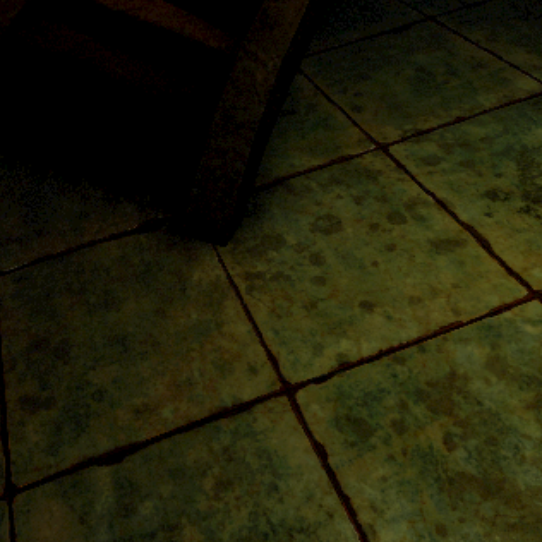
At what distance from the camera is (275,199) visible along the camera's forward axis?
299 cm

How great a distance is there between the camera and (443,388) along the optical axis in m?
2.33

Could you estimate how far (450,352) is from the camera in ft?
7.94

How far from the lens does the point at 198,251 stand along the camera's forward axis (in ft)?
9.08

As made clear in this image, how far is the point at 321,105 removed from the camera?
3510mm

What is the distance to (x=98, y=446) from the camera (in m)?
2.16

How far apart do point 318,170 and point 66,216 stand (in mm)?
1443

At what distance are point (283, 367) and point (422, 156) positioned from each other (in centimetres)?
150

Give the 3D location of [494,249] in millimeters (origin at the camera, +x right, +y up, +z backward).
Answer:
(973, 125, -2744)

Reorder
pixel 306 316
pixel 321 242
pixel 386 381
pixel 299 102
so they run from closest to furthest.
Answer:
1. pixel 386 381
2. pixel 306 316
3. pixel 321 242
4. pixel 299 102

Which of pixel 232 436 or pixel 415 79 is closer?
pixel 232 436

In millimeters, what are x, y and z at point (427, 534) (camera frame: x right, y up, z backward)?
(461, -804, -2021)

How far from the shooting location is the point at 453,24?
405cm

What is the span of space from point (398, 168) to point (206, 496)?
1.93 meters

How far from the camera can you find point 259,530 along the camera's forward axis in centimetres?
201

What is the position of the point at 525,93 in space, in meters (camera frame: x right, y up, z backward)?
(1.47, 1.08, -3.49)

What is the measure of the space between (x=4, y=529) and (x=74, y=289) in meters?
1.05

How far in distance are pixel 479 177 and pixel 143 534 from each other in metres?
2.30

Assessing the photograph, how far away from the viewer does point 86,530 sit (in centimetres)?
198

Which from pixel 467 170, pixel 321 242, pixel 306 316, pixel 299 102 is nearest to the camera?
pixel 306 316

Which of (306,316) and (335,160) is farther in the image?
(335,160)

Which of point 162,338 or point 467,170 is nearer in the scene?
point 162,338

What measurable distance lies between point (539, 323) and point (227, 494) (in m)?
1.41
